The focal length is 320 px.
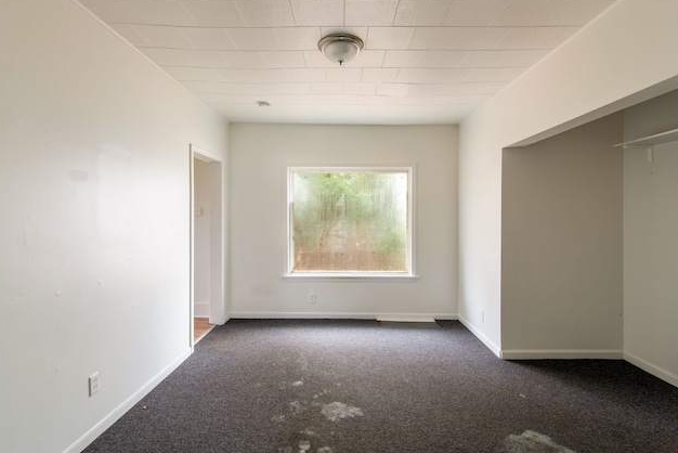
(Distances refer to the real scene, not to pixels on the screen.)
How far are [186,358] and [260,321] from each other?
1.14 metres

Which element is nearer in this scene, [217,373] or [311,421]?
[311,421]

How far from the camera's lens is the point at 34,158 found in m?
1.50

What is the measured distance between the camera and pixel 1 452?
1.37 metres

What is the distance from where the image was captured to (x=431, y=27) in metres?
1.94

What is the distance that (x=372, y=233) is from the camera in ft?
14.0

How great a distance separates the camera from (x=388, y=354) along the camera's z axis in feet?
10.1

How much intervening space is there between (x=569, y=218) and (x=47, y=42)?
4.02 metres

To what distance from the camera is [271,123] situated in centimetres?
405

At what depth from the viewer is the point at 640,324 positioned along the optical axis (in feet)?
9.36

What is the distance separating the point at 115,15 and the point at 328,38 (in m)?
1.26

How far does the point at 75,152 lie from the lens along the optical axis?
5.71 ft

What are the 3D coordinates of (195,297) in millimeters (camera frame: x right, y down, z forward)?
(-1987, 981, 4364)

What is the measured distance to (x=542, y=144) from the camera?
2.98 metres

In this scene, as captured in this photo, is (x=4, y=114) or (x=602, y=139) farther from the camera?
(x=602, y=139)

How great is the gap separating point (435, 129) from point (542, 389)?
3.04 m

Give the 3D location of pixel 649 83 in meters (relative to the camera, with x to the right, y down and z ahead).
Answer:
(1.51, -0.69, 1.53)

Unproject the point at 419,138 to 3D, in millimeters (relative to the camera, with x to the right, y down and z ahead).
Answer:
(1052, -1152, 4108)

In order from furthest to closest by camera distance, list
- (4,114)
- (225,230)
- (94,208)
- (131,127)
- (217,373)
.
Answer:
(225,230), (217,373), (131,127), (94,208), (4,114)

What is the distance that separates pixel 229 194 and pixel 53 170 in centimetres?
247

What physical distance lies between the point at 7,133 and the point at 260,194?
9.08 feet

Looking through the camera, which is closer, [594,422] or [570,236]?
[594,422]

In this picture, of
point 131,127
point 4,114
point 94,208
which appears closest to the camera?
point 4,114
